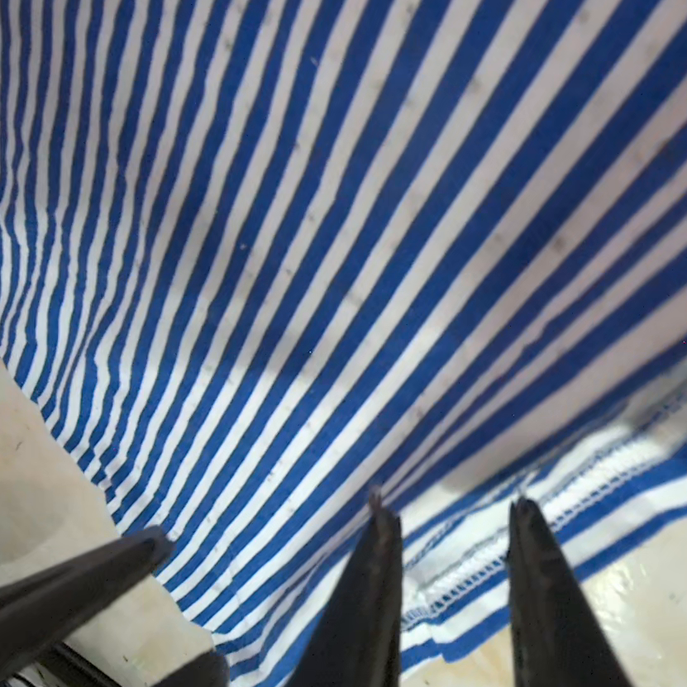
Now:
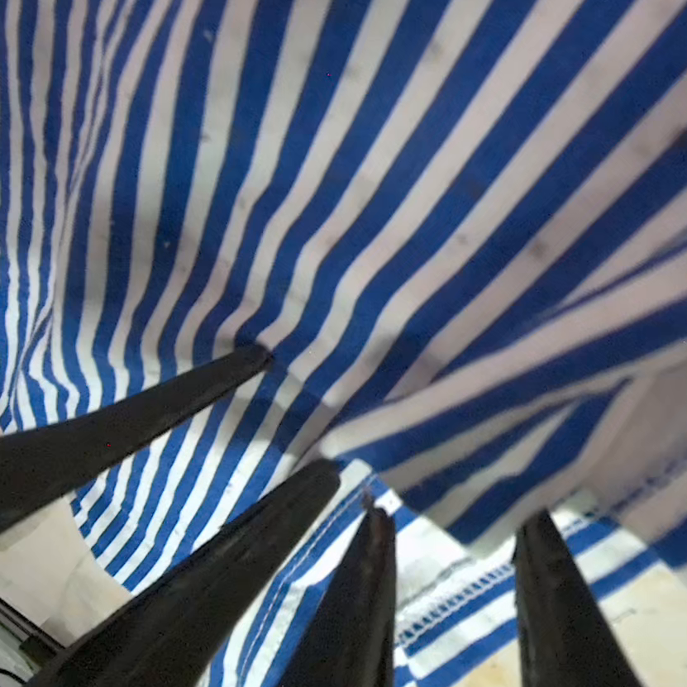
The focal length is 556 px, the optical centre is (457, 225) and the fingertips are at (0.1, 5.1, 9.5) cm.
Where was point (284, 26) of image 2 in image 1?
[369, 55]
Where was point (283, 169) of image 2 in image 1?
[346, 188]
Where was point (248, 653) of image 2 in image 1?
[275, 632]
